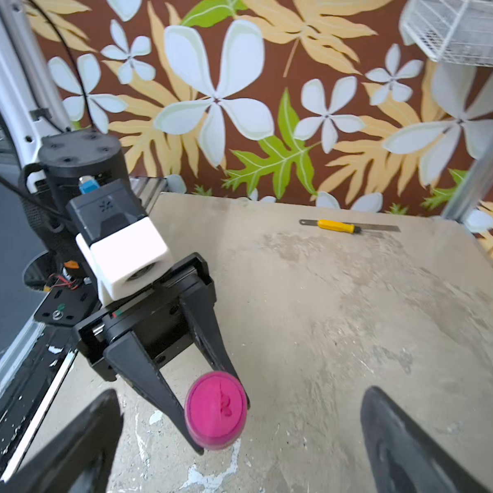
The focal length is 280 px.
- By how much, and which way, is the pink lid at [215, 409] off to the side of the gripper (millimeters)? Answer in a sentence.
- Centering the tool tip on the pink lid at [215, 409] calls for a sideways translation of 14 millimeters left.
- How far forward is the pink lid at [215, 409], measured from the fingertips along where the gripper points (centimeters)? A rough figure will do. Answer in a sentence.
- Only counting the approach direction, the pink lid at [215, 409] is forward of the fingertip plane by 3 centimeters.
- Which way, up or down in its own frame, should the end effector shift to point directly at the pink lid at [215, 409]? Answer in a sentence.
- In gripper coordinates, the vertical direction toward the pink lid at [215, 409] is down.
